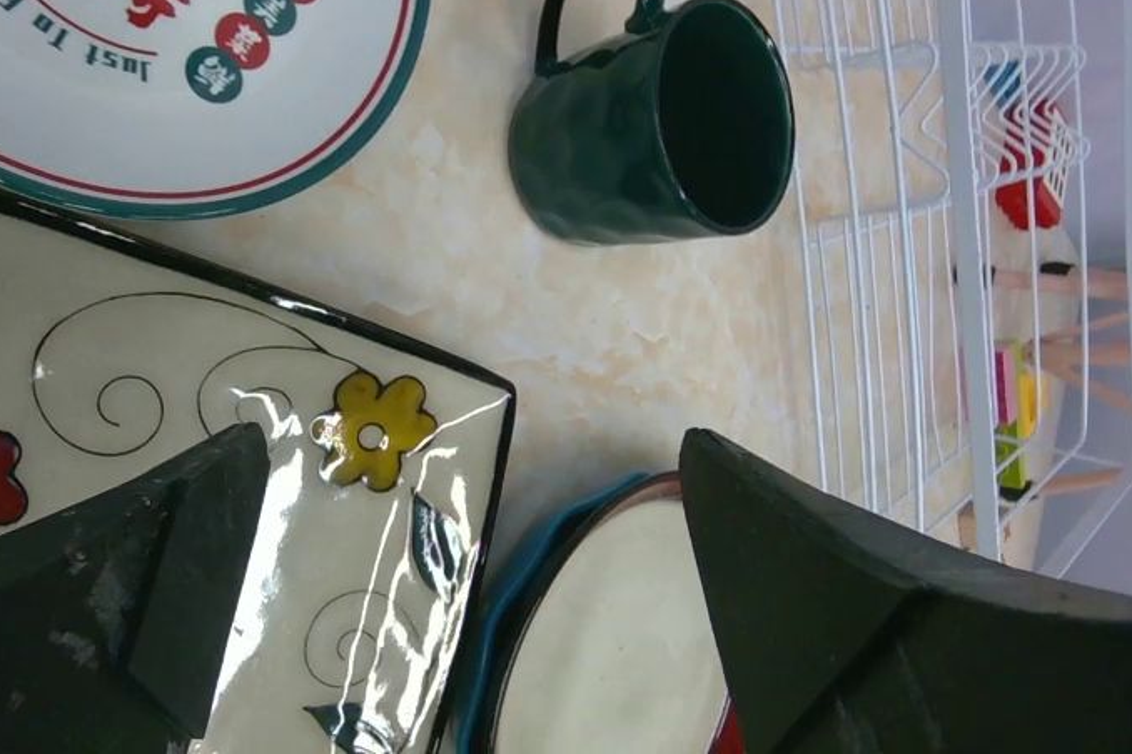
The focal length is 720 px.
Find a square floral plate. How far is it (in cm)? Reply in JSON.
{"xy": [50, 349], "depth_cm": 20.4}
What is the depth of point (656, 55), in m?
0.244
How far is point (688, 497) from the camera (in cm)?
14.3
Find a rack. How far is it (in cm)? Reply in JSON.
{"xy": [860, 10], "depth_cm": 49.2}
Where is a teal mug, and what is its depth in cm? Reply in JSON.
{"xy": [655, 119], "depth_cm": 24.3}
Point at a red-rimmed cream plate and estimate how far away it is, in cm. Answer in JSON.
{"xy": [147, 85], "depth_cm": 22.4}
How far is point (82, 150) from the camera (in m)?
0.211
